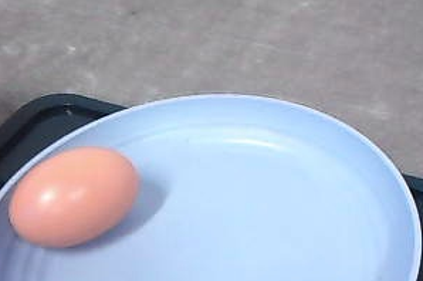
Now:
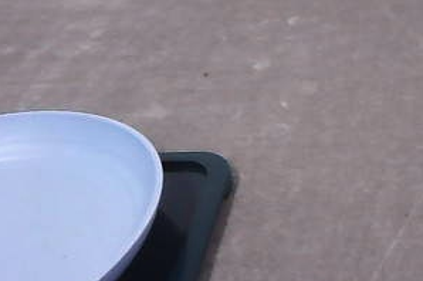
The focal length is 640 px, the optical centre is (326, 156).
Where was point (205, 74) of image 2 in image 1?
out of view
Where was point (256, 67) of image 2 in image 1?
out of view
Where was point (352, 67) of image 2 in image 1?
out of view
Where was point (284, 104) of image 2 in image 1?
out of view
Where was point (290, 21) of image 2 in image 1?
out of view
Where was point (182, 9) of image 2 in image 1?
out of view
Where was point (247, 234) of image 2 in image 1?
out of view
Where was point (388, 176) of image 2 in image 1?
out of view
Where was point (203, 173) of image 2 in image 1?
out of view
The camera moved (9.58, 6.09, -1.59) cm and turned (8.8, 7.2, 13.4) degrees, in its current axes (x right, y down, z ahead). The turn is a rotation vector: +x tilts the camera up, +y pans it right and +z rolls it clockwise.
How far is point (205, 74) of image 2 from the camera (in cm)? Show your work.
Same point in image 1: out of view, so can't triangulate
Estimated depth ≈ 46.8 cm
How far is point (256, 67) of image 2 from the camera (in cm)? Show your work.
Same point in image 1: out of view, so can't triangulate
Estimated depth ≈ 47.1 cm
